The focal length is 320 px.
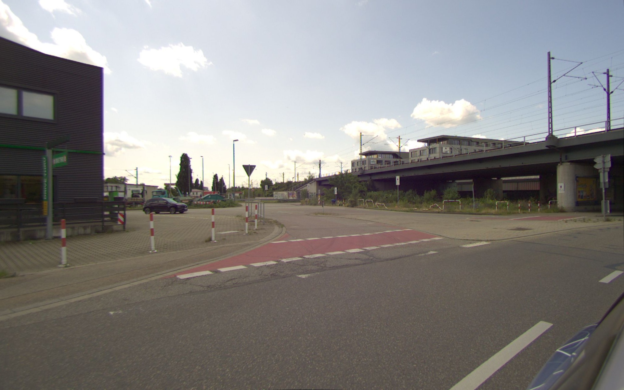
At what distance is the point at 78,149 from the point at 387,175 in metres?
58.4

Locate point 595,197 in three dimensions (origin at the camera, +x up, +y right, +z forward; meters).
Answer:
(-0.58, 29.11, 32.68)

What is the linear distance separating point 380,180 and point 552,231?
61.3 metres

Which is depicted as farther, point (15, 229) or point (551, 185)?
point (551, 185)

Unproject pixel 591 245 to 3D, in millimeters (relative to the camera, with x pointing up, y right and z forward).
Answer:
(-1532, 8370, 9525)

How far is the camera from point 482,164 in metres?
43.1

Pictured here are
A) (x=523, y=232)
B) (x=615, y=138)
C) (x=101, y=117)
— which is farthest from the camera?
(x=615, y=138)

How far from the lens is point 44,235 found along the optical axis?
452 inches

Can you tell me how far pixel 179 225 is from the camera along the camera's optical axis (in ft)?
50.9

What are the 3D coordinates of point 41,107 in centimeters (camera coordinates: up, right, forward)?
(344, -1143, 1382)

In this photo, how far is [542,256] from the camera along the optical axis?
769 cm

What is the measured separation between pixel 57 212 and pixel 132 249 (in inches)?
192

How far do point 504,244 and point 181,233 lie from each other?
11.1m

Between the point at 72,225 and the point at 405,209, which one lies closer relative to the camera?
the point at 72,225

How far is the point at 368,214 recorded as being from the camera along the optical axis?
26143 mm

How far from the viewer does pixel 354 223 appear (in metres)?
17.5

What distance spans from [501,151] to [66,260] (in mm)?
41513

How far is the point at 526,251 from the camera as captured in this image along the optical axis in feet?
27.7

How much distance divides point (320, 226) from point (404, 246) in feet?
23.3

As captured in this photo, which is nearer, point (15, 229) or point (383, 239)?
point (383, 239)

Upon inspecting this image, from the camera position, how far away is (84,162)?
14.8m

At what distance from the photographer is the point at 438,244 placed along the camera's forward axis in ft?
31.0

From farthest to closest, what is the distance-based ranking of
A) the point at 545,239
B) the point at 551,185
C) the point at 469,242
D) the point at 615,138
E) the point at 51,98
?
the point at 551,185 > the point at 615,138 > the point at 51,98 > the point at 545,239 > the point at 469,242
